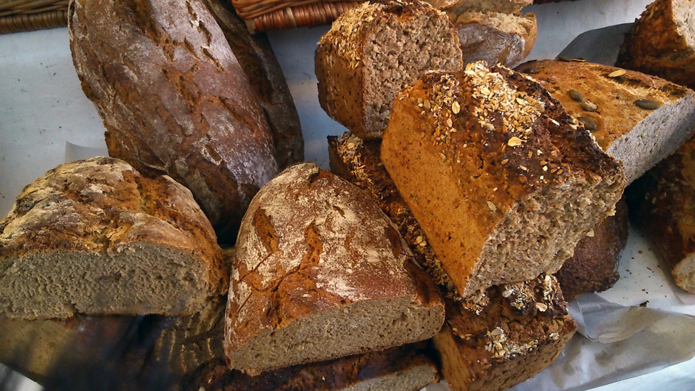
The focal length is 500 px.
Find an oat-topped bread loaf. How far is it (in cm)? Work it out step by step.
Pixel: (496, 173)
Opposite edges: (402, 92), (575, 242)
Size in the image = √((575 - 402)² + (242 - 92)²) = 229 px
Physical size ≈ 15.0 cm
Depth = focal length · physical size / size in the image = 500 · 15.0 / 229 = 32.8 cm
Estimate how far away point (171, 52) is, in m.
0.423
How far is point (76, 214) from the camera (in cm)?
35.3
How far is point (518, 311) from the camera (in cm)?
36.0
